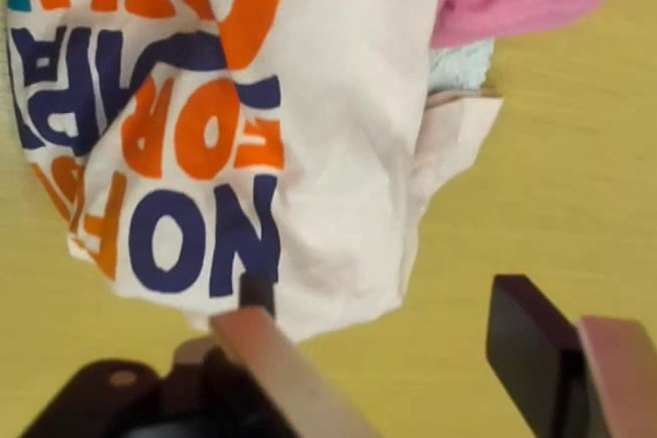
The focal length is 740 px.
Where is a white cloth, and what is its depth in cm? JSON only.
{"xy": [241, 145], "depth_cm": 25.1}
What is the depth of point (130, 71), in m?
0.269
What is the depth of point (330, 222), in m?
0.266
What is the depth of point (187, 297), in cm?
27.1
